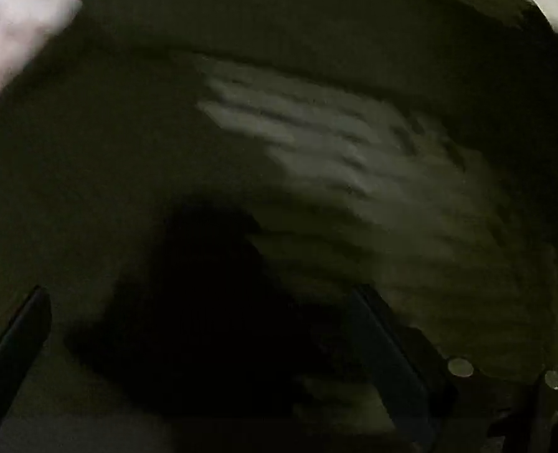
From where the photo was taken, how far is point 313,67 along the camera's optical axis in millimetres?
227

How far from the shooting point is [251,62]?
0.724 feet

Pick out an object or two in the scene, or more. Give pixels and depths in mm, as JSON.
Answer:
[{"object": "dark striped garment", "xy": [255, 105], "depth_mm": 215}]

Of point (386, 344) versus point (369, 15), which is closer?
point (386, 344)

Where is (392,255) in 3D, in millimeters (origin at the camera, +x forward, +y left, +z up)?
(213, -65, -18)

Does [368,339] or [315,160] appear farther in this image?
[315,160]

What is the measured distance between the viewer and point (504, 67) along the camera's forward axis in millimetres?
274

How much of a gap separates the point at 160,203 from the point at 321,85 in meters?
0.121

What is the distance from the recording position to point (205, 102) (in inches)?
8.23

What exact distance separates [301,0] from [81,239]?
21.8cm

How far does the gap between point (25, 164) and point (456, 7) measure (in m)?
0.368

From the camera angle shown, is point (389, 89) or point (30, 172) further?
point (389, 89)

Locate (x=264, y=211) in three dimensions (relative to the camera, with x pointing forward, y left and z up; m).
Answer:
(0.202, 0.008, 0.008)

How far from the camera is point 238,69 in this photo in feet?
0.716

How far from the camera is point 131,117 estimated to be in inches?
7.76

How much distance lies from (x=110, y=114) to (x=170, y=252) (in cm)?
8.7

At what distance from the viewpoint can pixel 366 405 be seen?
19.2 centimetres

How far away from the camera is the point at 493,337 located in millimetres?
220
